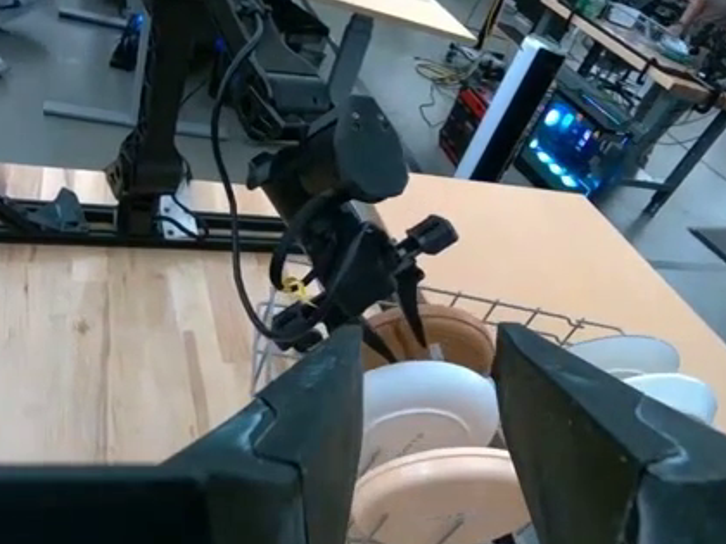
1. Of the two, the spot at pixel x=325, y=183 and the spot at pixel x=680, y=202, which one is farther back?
The spot at pixel x=680, y=202
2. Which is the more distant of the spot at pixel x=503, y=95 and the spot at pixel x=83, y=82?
The spot at pixel x=83, y=82
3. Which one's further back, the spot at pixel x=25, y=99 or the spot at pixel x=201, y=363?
The spot at pixel x=25, y=99
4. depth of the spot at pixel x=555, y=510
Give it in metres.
0.08 meters
